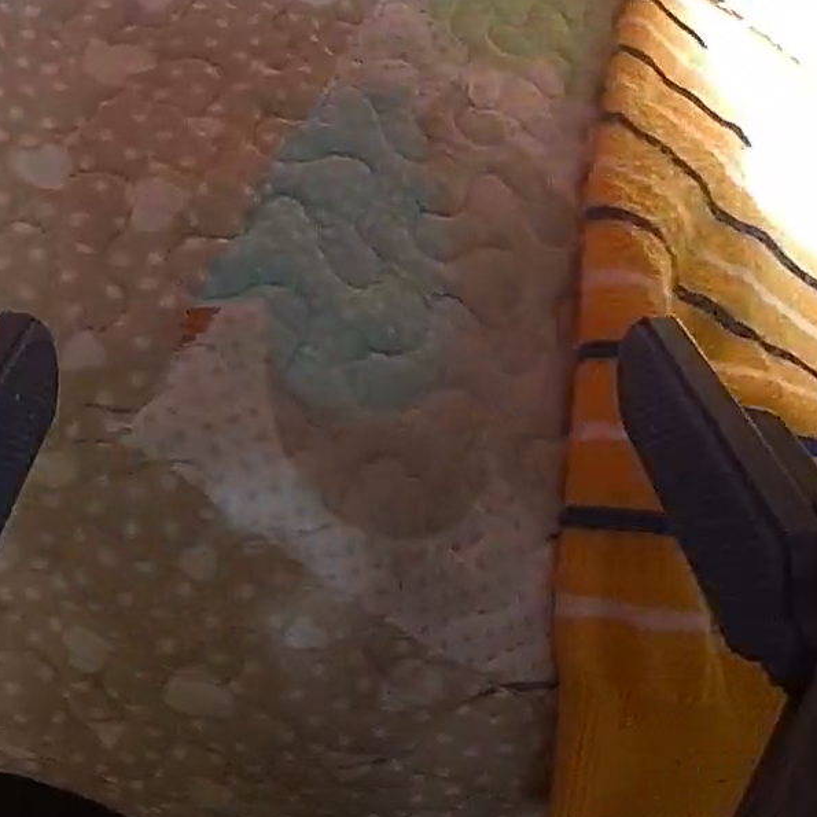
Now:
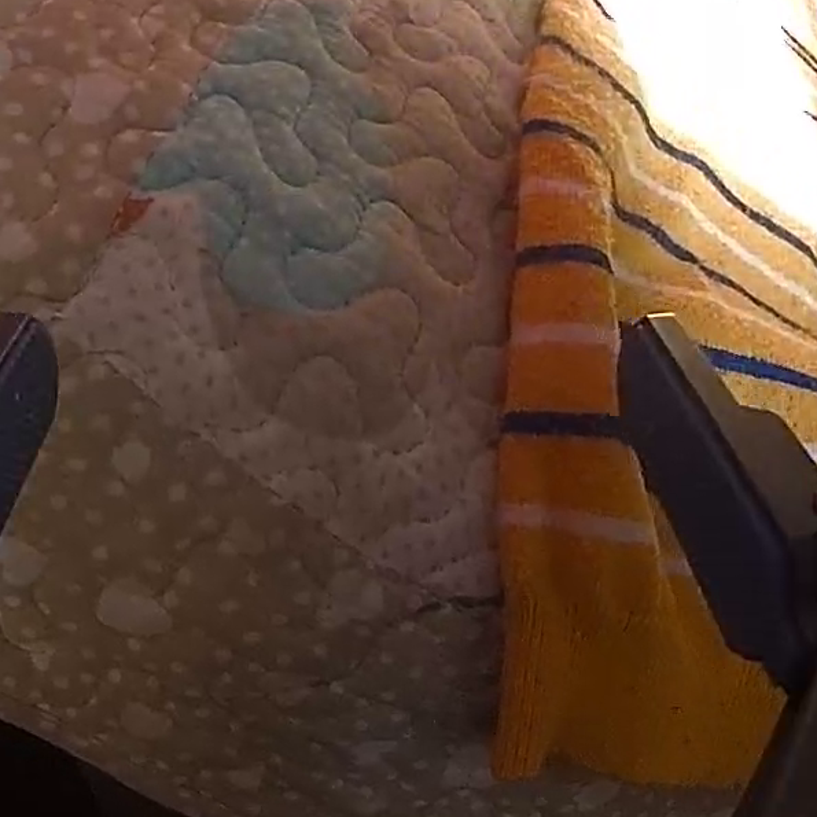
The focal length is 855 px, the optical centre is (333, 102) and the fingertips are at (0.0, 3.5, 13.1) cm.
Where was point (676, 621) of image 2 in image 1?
[723, 696]
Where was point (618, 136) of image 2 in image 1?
[679, 215]
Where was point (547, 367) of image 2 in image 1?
[606, 463]
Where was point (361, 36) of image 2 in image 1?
[423, 124]
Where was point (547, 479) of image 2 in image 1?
[604, 572]
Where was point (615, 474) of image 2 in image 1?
[670, 565]
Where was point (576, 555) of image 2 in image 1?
[631, 643]
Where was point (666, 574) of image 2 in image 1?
[715, 653]
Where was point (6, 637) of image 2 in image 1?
[74, 718]
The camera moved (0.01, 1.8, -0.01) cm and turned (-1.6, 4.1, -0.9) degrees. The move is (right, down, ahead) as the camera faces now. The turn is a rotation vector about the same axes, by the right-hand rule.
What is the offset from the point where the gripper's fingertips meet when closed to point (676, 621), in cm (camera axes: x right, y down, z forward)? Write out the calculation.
Match in image 1: (723, 696)
Lens distortion: too large to triangulate
Estimated depth: about 15.6 cm
Right of the camera: about 7.8 cm
Down from the camera: about 11.7 cm
From the fingertips = (right, down, depth) - fingertips = (7.8, 11.7, 15.6) - (0.0, 3.5, 13.1) = (7.8, 8.2, 2.5) cm
Would the fingertips close on that exact spot? no
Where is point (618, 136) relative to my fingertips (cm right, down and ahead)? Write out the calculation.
Match in image 1: (679, 215)
Lens distortion: too large to triangulate
Estimated depth: about 24.6 cm
Right of the camera: about 8.5 cm
Down from the camera: about 1.0 cm
From the fingertips = (right, down, depth) - fingertips = (8.5, 1.0, 24.6) - (0.0, 3.5, 13.1) = (8.5, -2.5, 11.5) cm
Would the fingertips close on that exact spot? no
